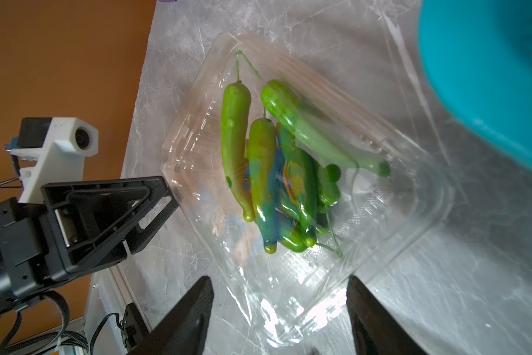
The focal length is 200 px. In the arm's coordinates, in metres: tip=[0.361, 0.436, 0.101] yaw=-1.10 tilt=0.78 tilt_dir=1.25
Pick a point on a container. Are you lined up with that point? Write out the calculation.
Container: at (286, 287)
Where the gripper would land, going straight down: (336, 246)
Error right in the picture ≈ -0.049 m
Error up in the picture ≈ -0.045 m
Picture right, in the arm's axes = (cos(yaw), sin(yaw)) = (cos(-1.10), sin(-1.10)) = (0.454, -0.891)
Picture up, in the arm's axes = (-sin(yaw), cos(yaw)) = (0.891, 0.454)
Move = error right × picture right + error up × picture up = -0.049 × (0.454, -0.891) + (-0.045) × (0.891, 0.454) = (-0.062, 0.023) m
Target = tip + move = (0.361, 0.436) + (-0.062, 0.023) = (0.299, 0.459) m
Length of the move = √((-0.062)² + 0.023²) = 0.066 m
Lined up (within 0.02 m)? 0.066 ≥ 0.02, so no
